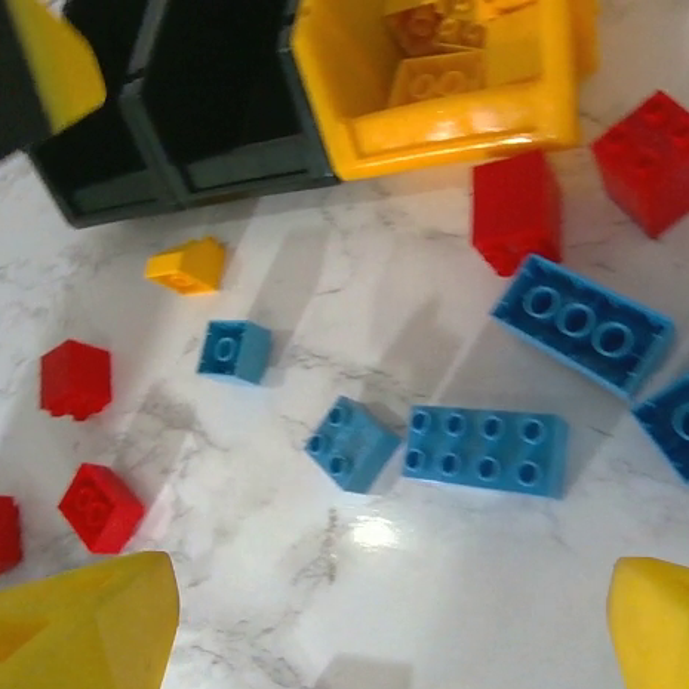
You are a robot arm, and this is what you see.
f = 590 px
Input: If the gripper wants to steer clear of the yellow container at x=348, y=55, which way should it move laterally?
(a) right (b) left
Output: (a) right
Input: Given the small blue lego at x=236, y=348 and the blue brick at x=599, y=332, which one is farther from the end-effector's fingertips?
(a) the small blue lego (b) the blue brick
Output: (a) the small blue lego
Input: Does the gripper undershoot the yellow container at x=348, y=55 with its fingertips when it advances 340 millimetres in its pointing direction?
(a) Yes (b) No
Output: (b) No
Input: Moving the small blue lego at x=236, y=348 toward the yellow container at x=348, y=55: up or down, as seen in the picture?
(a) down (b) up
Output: (b) up
